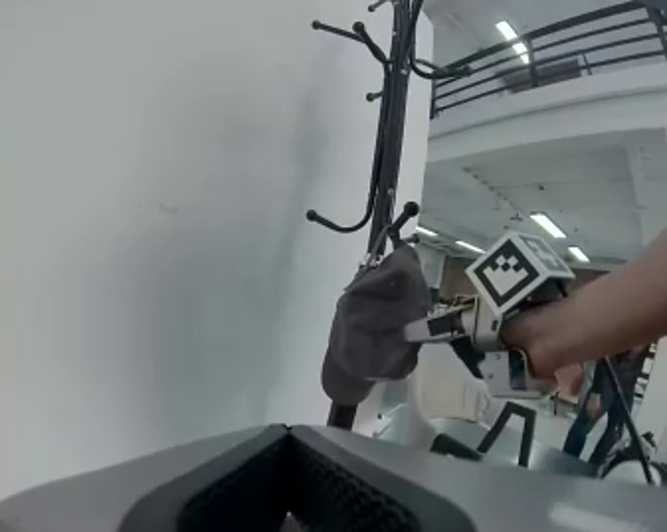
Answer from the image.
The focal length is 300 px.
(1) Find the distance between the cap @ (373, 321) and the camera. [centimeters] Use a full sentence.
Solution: From the viewpoint of this photo, the cap @ (373, 321) is 43.0 cm away.
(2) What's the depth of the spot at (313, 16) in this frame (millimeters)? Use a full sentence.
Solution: The distance from the camera to the spot at (313, 16) is 746 mm.
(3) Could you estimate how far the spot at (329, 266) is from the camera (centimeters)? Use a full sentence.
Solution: The distance from the camera to the spot at (329, 266) is 85.2 cm.
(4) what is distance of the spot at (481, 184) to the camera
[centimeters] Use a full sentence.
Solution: Seen from the camera, the spot at (481, 184) lies at a depth of 380.5 cm.
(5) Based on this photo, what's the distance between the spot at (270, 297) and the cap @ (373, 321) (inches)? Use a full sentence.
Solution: The estimated distance from the cap @ (373, 321) to the spot at (270, 297) is 15.0 in.
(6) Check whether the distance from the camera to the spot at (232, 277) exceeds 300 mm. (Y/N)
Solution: Y
